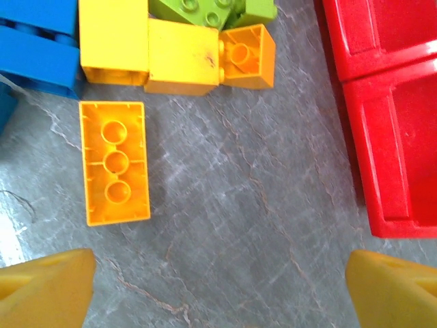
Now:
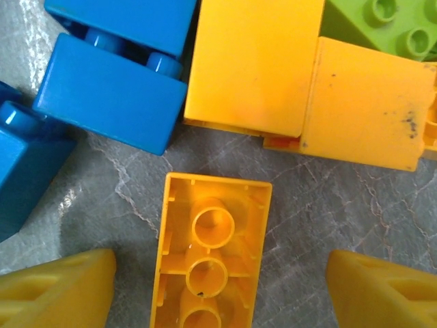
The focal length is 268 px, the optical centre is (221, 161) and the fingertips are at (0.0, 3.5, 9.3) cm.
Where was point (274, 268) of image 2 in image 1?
[168, 168]
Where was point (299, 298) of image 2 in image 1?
[189, 186]
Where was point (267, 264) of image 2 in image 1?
[162, 166]
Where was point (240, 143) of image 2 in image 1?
[129, 91]
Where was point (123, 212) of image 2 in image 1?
[59, 142]
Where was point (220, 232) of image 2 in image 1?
[121, 137]
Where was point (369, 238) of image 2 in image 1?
[226, 142]
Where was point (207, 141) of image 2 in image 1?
[107, 92]
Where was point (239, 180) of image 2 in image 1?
[123, 102]
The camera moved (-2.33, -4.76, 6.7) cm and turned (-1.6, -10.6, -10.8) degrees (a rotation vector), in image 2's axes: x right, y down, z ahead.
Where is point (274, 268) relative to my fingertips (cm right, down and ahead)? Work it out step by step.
Same point in image 1: (168, 168)
Lens distortion: small
Corrected for the turn = (168, 168) rotated by (1.6, 10.6, 10.8) degrees = (218, 155)
Disparity in y = 155 − 268 = -113 px
Pixels from centre = 155 − 161 = -6 px
Depth = (focal length × move down − pixels from centre × move ahead) / disparity = (268 × (-4.76) − (-6) × 6.7) / (-113) = (-1275.68 − (-40.2)) / (-113) = -1235.48 / (-113) = 10.9 cm
Right of the camera = (x − centre x) × depth / focal length = (274 − 221) × 10.9 / 268 = 2.2 cm
Down from the camera = (y − centre y) × depth / focal length = (268 − 161) × 10.9 / 268 = 4.4 cm
Offset = (right, down, depth) − fingertips = (2.2, 4.4, 10.9) − (0.0, 3.5, 9.3) = (2.2, 0.9, 1.6) cm
If I closed now, would that point be between the fingertips? maybe
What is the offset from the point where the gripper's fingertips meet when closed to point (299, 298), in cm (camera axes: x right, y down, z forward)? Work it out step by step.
Same point in image 1: (189, 186)
Lens distortion: small
Corrected for the turn = (189, 186) rotated by (1.6, 10.6, 10.8) degrees = (235, 177)
Disparity in y = 177 − 298 = -121 px
Pixels from centre = 177 − 161 = 16 px
Depth = (focal length × move down − pixels from centre × move ahead) / disparity = (268 × (-4.76) − 16 × 6.7) / (-121) = (-1275.68 − 107.2) / (-121) = -1382.88 / (-121) = 11.4 cm
Right of the camera = (x − centre x) × depth / focal length = (299 − 221) × 11.4 / 268 = 3.3 cm
Down from the camera = (y − centre y) × depth / focal length = (298 − 161) × 11.4 / 268 = 5.8 cm
Offset = (right, down, depth) − fingertips = (3.3, 5.8, 11.4) − (0.0, 3.5, 9.3) = (3.3, 2.3, 2.1) cm
If I closed now, would that point be between the fingertips? no
